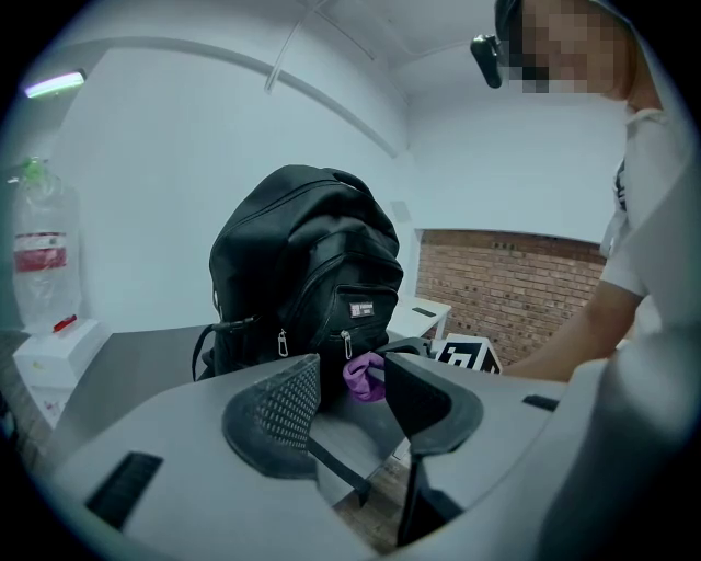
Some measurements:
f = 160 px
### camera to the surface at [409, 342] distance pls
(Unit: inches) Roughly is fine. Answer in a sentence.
The distance between the lens and the surface at [409, 342] is 10 in.

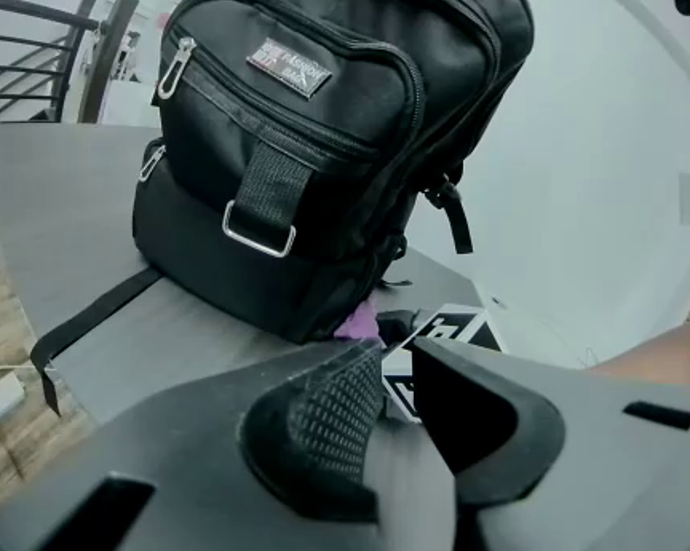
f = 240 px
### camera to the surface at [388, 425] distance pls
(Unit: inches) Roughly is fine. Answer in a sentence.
The distance between the lens and the surface at [388, 425] is 12 in.

